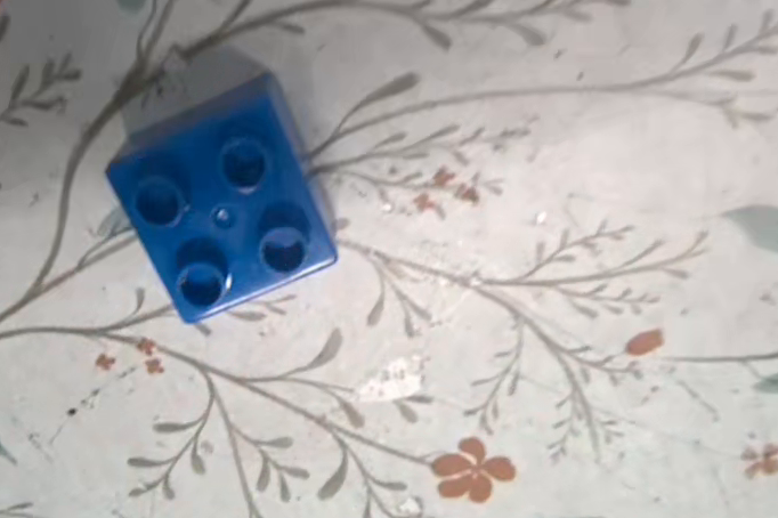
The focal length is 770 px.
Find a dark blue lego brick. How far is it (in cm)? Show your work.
Position in the image: (213, 186)
Edges: (184, 113), (267, 291)
Size in pixels = √((267 − 184)² + (291 − 113)²) = 196 px
True size ≈ 3.3 cm
Depth = focal length × true size / size in pixels = 770 × 3.3 / 196 = 13.0 cm
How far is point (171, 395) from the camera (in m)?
0.169
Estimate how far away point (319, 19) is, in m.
0.141
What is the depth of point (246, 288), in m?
0.138
